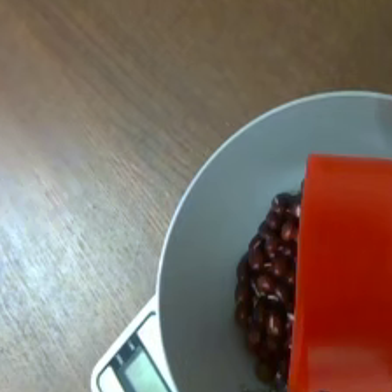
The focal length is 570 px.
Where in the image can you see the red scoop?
[357, 293]

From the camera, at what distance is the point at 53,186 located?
36.9 cm

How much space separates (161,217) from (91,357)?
0.280ft

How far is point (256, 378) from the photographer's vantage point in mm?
198

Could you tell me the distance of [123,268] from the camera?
1.057 ft

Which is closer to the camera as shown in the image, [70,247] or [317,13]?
[317,13]

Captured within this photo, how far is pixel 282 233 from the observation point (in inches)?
8.22

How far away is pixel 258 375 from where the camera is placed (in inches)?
7.85

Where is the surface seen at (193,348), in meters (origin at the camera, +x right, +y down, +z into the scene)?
(0.000, 0.052, 0.193)

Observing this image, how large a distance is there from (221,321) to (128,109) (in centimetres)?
17.9

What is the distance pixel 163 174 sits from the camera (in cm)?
32.1

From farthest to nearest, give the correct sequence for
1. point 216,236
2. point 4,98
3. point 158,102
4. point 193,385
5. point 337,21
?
point 4,98
point 158,102
point 337,21
point 216,236
point 193,385

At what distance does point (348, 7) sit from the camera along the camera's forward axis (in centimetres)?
27.8

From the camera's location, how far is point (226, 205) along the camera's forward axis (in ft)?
0.67

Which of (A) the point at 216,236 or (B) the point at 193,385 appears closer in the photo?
(B) the point at 193,385

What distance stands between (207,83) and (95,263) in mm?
119

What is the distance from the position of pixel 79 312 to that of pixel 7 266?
2.74 inches

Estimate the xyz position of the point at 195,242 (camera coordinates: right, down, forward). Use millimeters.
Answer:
(0, 16, 203)
